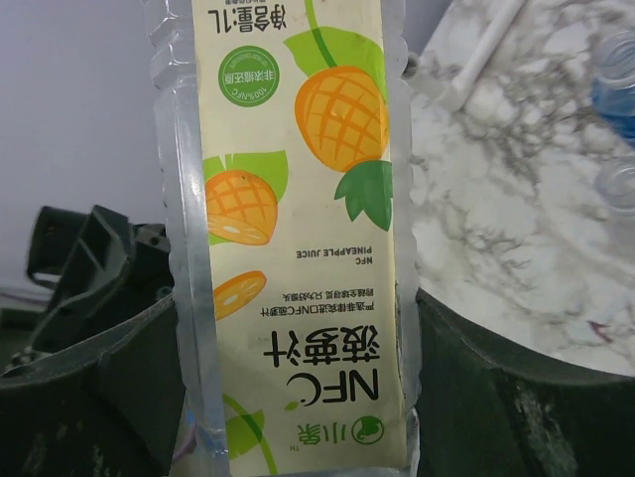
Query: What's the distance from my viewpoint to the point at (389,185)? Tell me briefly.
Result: Looks like 4.3 inches.
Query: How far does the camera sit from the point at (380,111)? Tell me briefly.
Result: 4.2 inches from the camera.
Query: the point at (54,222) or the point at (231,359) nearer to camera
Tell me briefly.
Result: That would be the point at (231,359).
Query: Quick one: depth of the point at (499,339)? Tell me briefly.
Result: Depth: 3.4 inches.
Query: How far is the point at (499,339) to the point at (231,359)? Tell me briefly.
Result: My estimate is 2.8 inches.
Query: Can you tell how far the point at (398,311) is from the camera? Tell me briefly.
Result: Maybe 4.5 inches.
